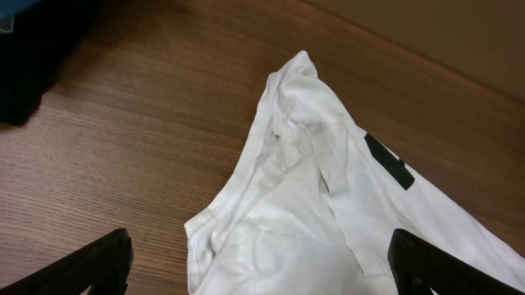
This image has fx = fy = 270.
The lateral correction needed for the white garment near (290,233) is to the right.
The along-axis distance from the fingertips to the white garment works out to thirteen centimetres.
